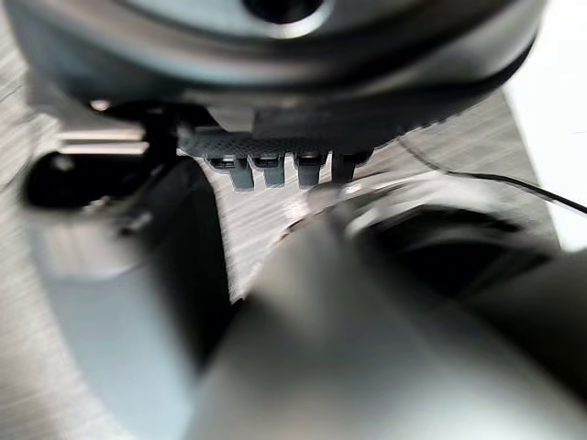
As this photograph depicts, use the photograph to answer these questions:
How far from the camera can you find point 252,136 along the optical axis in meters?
0.06

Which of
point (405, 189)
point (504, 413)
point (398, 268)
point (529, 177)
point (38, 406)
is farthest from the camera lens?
point (38, 406)

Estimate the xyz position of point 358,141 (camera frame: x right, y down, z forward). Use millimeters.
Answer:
(15, -21, 69)

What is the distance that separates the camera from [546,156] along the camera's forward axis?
1.726 feet

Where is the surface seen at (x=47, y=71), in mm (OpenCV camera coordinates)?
(-42, -25, 45)

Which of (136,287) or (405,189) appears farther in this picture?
(405,189)

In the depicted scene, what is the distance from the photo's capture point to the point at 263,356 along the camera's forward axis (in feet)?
0.20

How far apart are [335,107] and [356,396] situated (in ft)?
0.17

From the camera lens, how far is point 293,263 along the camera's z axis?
3.02 inches

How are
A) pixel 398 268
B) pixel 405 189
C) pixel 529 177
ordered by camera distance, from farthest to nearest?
pixel 529 177 > pixel 405 189 > pixel 398 268

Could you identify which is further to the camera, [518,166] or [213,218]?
[518,166]

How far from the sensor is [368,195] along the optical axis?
0.24 meters

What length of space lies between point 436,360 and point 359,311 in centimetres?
1.7

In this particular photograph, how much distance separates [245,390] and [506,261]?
0.217 feet

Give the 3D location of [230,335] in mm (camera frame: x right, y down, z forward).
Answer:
(-16, 27, 67)

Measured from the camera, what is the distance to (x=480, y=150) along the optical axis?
2.027 feet

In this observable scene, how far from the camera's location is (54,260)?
0.05 m

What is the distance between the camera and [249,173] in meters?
0.13

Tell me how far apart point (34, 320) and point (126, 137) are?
113.6 centimetres

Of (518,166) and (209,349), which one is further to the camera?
(518,166)

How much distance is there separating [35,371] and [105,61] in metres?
1.26

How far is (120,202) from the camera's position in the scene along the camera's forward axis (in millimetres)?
46

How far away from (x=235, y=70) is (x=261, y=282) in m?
0.05
